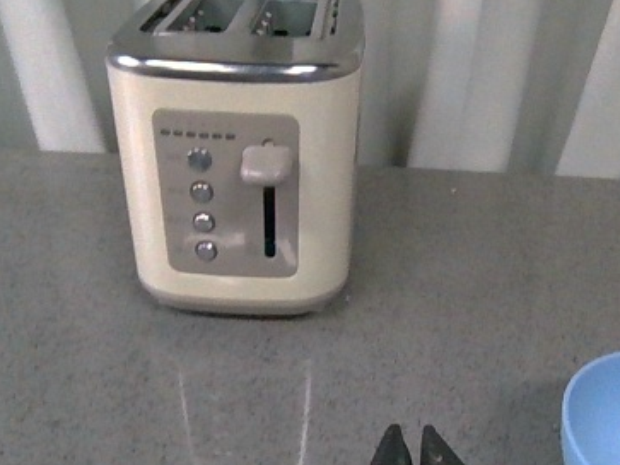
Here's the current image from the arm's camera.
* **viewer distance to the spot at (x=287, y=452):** 37.0 centimetres
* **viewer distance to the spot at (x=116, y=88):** 40.7 centimetres
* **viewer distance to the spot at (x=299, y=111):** 39.1 centimetres
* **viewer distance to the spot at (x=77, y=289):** 51.8 centimetres
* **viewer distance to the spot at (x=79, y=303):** 50.2 centimetres
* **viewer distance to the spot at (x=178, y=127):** 40.0 centimetres
